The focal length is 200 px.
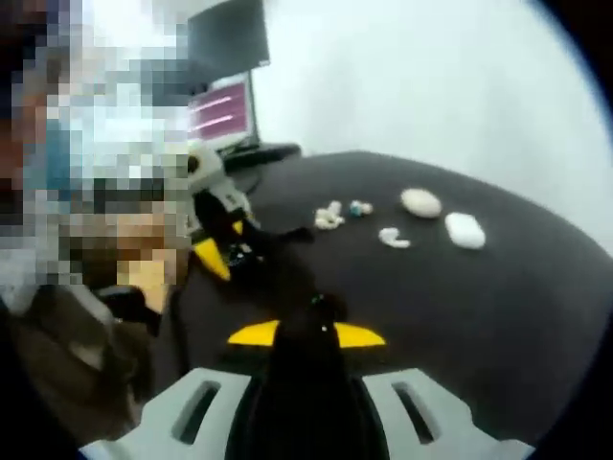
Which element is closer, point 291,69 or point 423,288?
point 423,288

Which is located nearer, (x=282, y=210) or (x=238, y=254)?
(x=238, y=254)

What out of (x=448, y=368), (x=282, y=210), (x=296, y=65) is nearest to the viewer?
(x=448, y=368)

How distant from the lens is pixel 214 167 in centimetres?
21.5

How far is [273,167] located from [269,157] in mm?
761

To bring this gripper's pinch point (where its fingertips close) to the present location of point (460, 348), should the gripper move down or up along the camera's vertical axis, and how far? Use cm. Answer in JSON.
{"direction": "down", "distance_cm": 2.0}

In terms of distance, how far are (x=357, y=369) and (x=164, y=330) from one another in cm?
15.2

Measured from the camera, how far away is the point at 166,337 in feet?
0.379

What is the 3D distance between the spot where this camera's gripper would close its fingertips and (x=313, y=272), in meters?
0.050

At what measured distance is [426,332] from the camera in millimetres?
104

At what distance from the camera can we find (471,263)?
0.148 meters

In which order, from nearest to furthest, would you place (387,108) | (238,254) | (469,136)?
1. (238,254)
2. (469,136)
3. (387,108)

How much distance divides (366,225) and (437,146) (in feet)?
1.638

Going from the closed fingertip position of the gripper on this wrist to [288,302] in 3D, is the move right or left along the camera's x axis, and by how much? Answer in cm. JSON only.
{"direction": "left", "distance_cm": 2.5}

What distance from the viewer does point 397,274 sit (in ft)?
0.515

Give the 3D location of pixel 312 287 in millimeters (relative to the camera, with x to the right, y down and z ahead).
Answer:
(5, 45, 159)

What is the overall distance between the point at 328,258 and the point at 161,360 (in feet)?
0.563

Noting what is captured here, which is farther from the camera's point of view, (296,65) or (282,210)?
(296,65)

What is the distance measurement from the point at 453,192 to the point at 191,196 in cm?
43.9

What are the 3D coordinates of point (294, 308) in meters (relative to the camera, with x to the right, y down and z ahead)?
(-0.009, 0.057, 0.141)

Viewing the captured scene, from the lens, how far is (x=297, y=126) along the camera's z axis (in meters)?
1.264

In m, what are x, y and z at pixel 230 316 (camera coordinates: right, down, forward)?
(-0.058, 0.065, 0.137)

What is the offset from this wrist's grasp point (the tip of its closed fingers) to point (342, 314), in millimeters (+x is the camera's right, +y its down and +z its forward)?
(13, 3, 3)

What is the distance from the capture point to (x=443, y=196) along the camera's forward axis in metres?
0.296

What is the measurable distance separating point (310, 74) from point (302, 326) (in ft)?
3.948

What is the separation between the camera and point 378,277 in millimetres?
158

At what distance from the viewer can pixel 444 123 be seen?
43.7 centimetres
